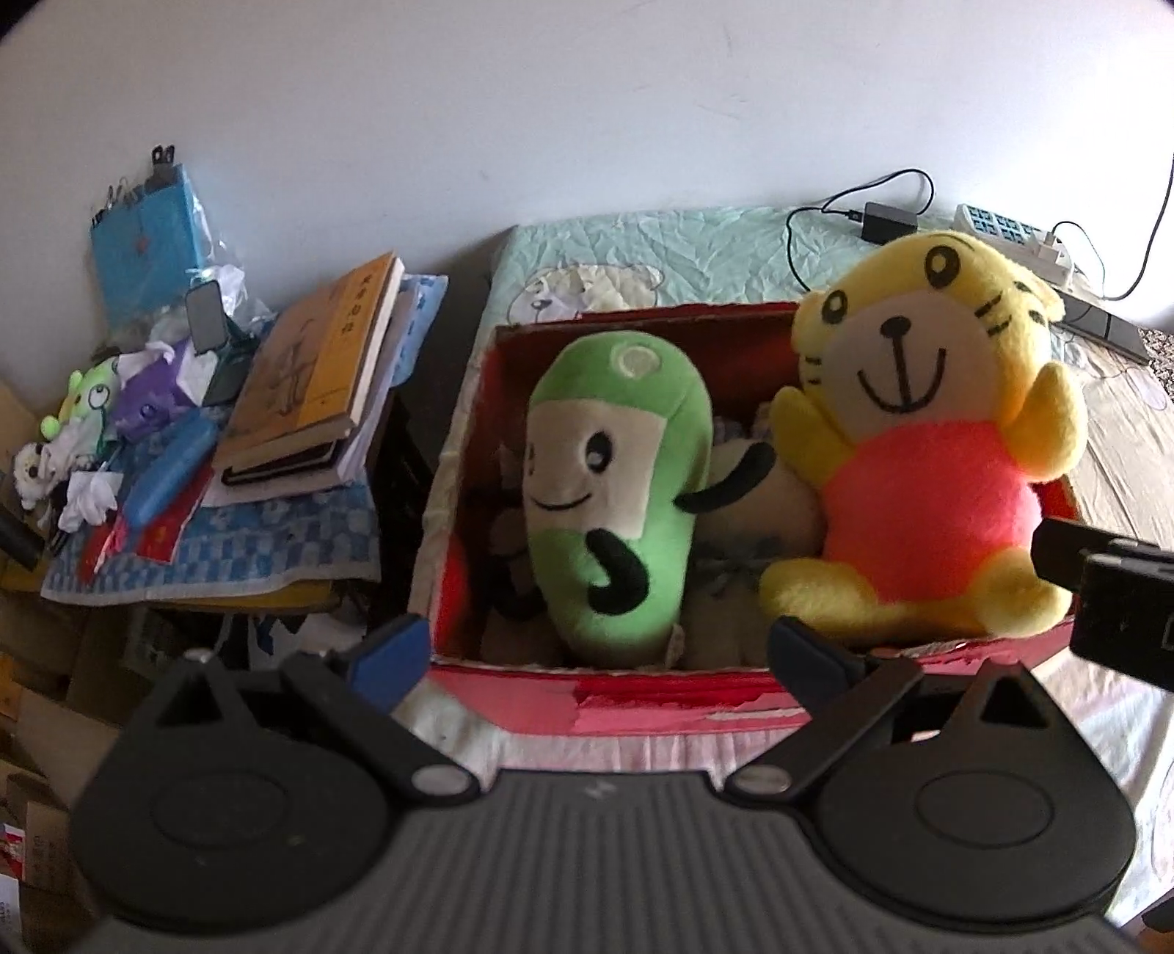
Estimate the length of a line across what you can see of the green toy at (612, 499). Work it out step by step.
True size ≈ 10.8 cm
Edge pixels: (550, 614), (689, 360)
Apparent size = √((689 - 550)² + (614 - 360)²) = 290 px
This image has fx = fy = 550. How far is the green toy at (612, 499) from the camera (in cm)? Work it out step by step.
Distance = focal length × true size / apparent size = 550 × 10.8 / 290 = 20.5 cm
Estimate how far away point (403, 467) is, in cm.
66.3
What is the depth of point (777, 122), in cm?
50.1
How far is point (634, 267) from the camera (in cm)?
52.8
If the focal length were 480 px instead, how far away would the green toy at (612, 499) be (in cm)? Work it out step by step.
Distance = focal length × true size / apparent size = 480 × 10.8 / 290 = 17.9 cm
